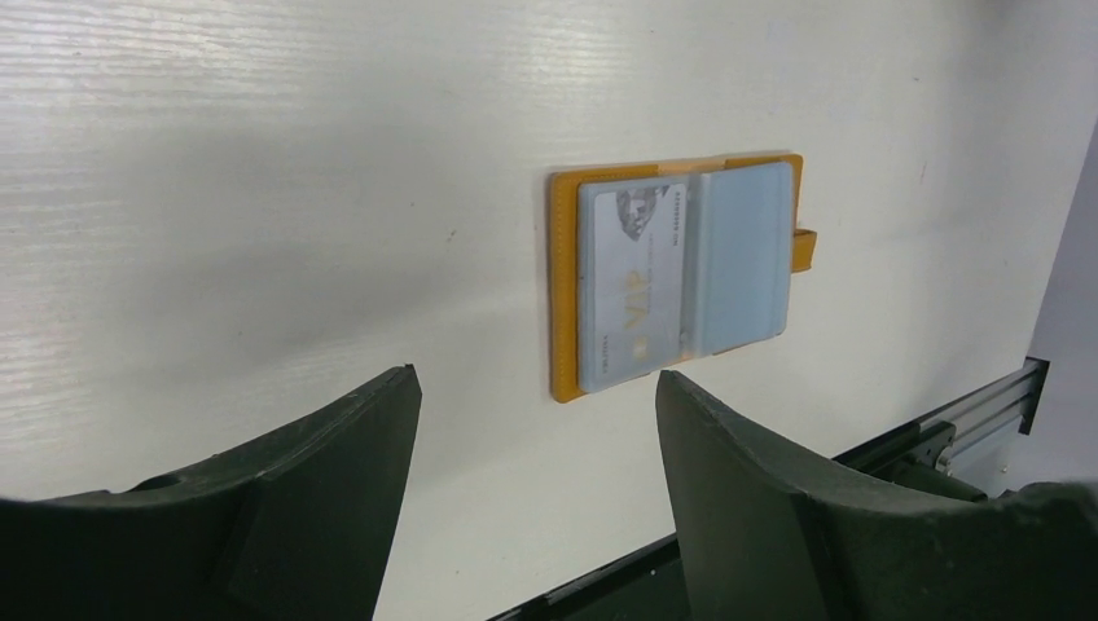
[request] Let me know the length of the pale grey credit card.
[1] 1.8 in
[2] 3.6 in
[reply] [2]
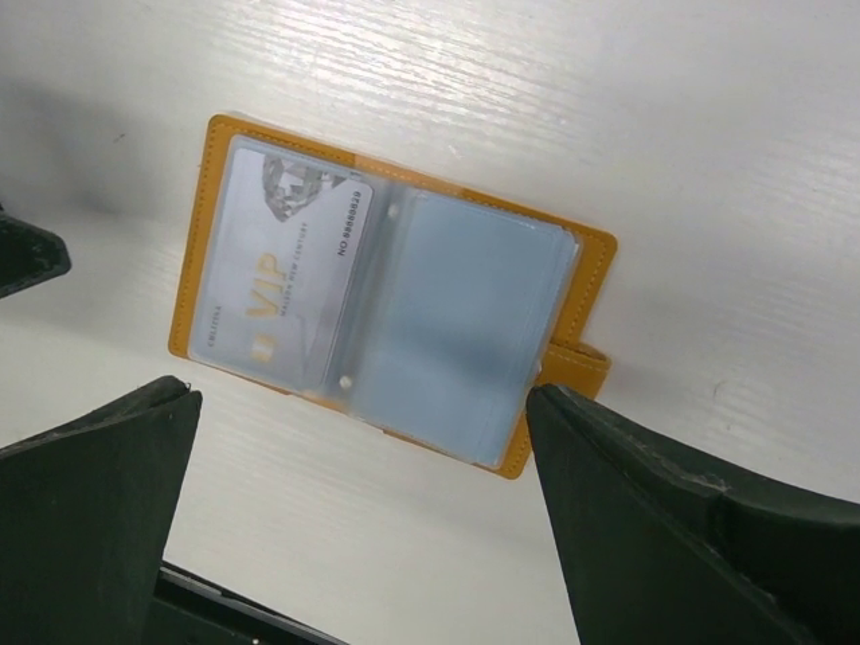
[request] Let me know the length of the pale credit card.
[1] 3.6 in
[2] 6.0 in
[reply] [1]
